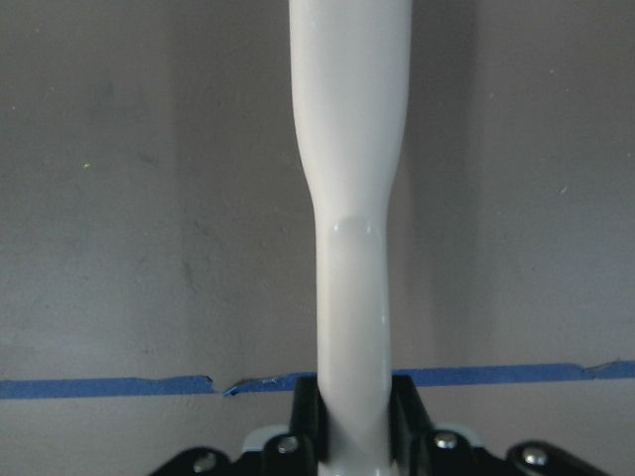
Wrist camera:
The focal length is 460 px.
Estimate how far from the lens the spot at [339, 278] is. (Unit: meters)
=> 0.15 meters.
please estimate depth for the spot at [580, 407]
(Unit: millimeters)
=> The camera is 242 millimeters from the spot at [580, 407].
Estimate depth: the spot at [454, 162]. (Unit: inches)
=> Roughly 9 inches.
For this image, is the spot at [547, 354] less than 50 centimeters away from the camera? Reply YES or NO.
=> YES
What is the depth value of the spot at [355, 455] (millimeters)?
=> Its depth is about 147 millimeters.
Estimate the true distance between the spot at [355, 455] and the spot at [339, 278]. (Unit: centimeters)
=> 6 centimeters
